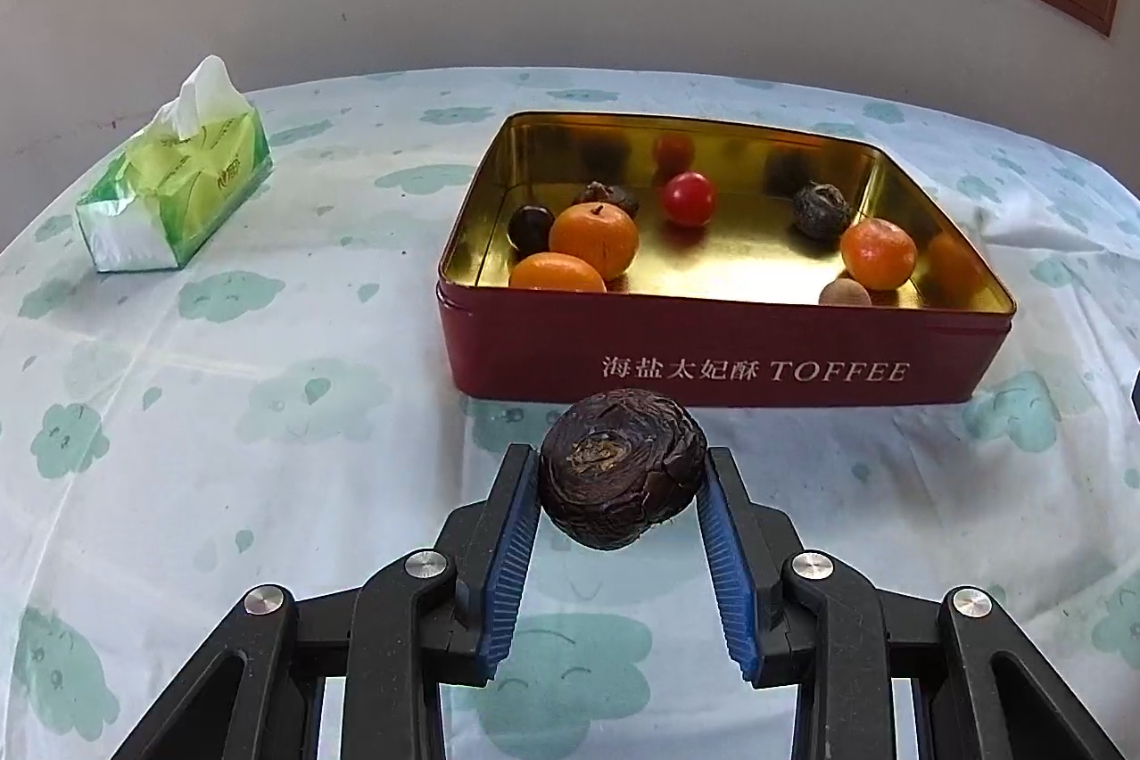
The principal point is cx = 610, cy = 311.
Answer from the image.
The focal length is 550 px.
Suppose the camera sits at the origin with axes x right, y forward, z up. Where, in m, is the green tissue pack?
-0.262, 0.256, 0.096
